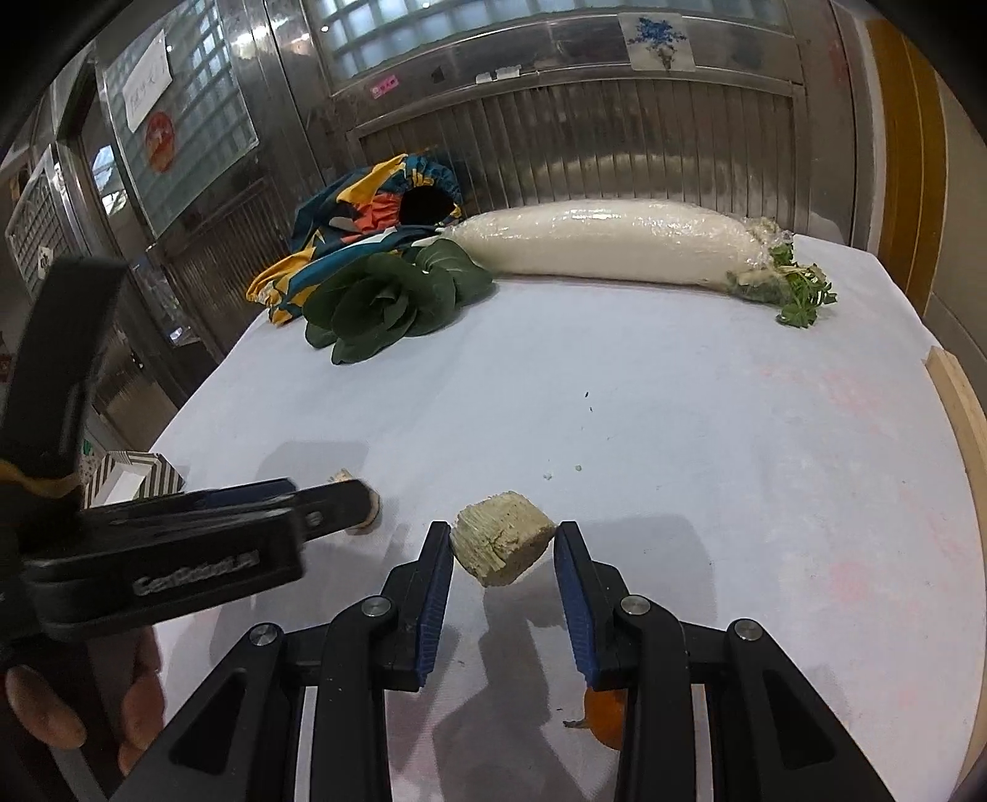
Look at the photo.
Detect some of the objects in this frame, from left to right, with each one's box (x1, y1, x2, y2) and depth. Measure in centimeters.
green leafy vegetable: [303, 239, 492, 364]; 30.5 cm
white daikon radish: [442, 199, 835, 326]; 23.7 cm
orange fruit: [584, 688, 627, 751]; 8.4 cm

